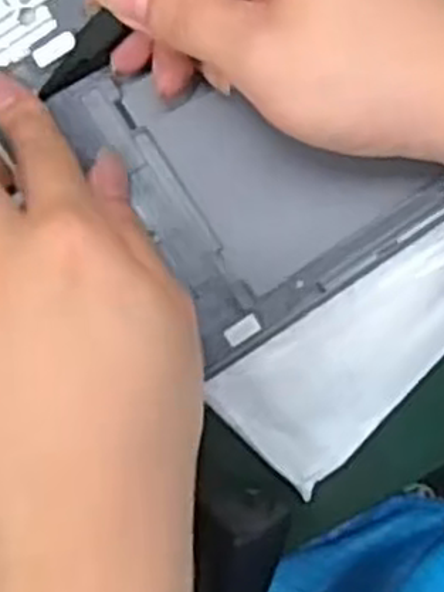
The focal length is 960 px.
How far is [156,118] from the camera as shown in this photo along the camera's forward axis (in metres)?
0.327

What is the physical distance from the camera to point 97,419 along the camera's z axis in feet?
0.864

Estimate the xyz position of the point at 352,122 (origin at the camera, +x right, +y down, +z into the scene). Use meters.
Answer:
(0.035, -0.047, 0.254)

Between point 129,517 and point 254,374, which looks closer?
point 129,517

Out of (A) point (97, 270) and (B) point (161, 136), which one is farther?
(B) point (161, 136)

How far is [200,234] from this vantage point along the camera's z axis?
0.330 m

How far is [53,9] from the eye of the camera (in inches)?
12.77

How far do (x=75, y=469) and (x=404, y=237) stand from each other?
13.1 centimetres

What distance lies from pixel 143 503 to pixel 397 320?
11.5 cm

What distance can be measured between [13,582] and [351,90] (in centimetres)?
15.3

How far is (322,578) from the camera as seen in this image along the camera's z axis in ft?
1.391

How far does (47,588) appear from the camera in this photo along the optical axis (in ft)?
0.853

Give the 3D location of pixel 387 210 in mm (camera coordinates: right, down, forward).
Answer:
(57, -29, 323)

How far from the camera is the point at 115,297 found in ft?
0.893

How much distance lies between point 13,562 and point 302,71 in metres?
0.147

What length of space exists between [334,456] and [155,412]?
8.7 centimetres

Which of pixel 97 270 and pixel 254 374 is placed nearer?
pixel 97 270

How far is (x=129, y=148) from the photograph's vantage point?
0.328 meters

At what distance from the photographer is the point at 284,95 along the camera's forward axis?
0.255 meters

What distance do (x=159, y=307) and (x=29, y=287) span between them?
1.46 inches

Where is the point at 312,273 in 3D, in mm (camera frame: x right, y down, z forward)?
(31, -8, 327)
